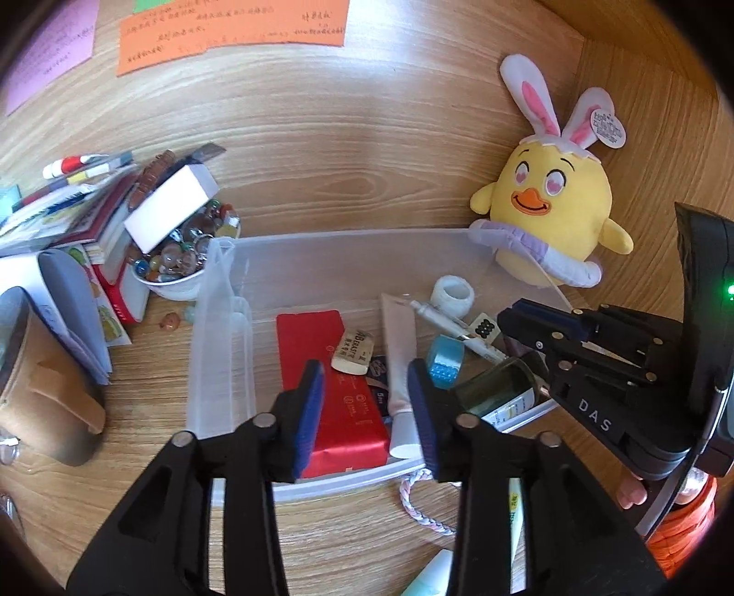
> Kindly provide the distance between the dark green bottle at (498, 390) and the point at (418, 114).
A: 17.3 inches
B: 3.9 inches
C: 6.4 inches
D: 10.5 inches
D: 10.5 inches
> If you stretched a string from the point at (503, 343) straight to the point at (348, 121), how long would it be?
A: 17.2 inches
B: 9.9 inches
B: 9.9 inches
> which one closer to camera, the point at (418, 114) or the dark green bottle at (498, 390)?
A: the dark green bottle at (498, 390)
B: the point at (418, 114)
A: the dark green bottle at (498, 390)
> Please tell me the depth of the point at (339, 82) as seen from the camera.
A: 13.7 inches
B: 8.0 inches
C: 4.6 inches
B: 8.0 inches
